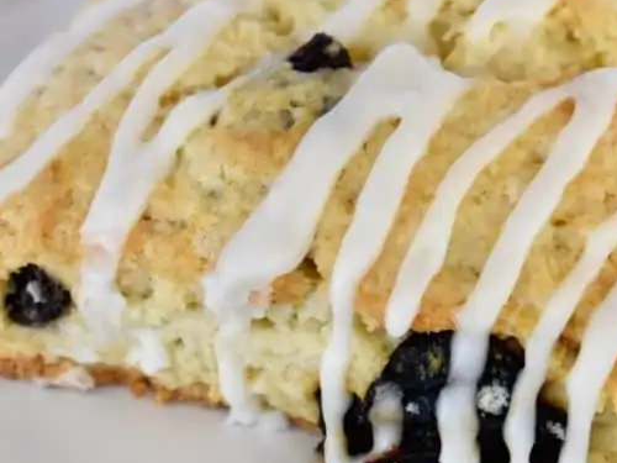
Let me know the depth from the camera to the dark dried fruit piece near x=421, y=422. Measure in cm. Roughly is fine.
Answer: 23 centimeters
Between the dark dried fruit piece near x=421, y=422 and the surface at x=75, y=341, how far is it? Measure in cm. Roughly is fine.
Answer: 3 centimeters
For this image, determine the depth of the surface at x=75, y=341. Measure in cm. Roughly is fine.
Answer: 24 centimeters
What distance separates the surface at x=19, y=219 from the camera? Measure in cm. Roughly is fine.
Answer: 24 centimeters
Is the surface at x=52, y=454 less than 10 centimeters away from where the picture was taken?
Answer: no
